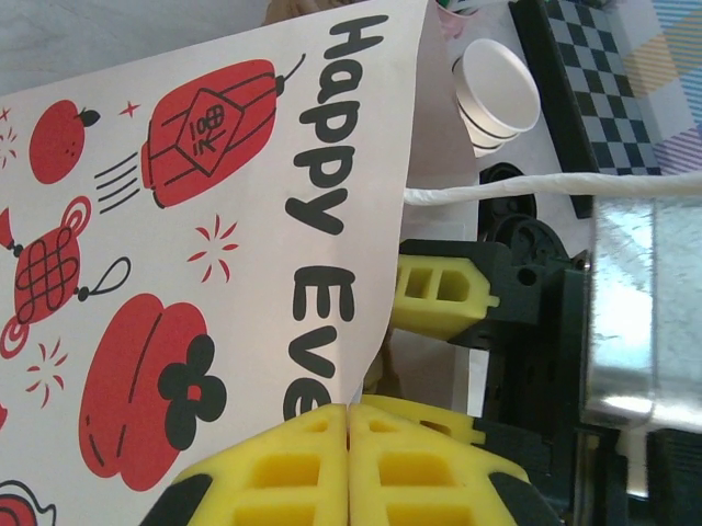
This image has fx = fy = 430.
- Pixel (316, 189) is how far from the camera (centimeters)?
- 11.0 cm
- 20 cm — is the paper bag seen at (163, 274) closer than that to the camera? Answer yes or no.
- yes
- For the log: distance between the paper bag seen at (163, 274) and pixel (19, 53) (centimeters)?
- 33.9 cm
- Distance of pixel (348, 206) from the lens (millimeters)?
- 105 mm
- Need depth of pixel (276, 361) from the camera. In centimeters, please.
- 10.4 cm
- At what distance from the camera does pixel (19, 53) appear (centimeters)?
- 33.6 cm
